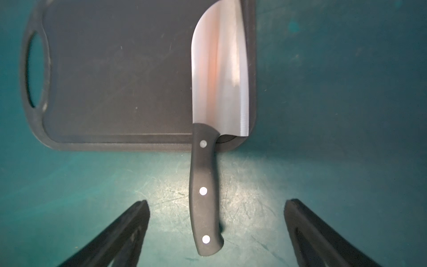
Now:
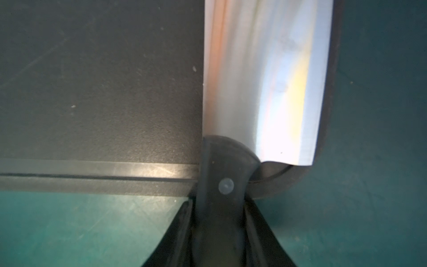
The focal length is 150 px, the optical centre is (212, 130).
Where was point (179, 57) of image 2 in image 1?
[184, 84]
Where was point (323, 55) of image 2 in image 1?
[248, 79]
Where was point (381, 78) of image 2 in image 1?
[281, 87]
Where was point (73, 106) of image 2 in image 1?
[136, 108]
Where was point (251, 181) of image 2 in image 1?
[219, 140]
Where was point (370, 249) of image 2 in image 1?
[291, 182]
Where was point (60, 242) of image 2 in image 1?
[122, 179]
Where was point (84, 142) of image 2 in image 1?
[139, 124]
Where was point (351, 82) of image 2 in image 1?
[266, 90]
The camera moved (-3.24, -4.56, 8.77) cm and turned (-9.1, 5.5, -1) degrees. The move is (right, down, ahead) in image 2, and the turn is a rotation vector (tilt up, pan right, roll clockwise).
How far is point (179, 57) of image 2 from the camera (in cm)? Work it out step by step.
Same point in image 1: (184, 84)
Lens distortion: small, but non-square pixels can throw off triangulation
Depth by eye ≈ 8.6 cm
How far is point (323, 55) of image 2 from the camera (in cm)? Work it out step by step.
Same point in image 1: (248, 79)
Lens distortion: small, but non-square pixels can throw off triangulation
Depth by eye ≈ 8.0 cm
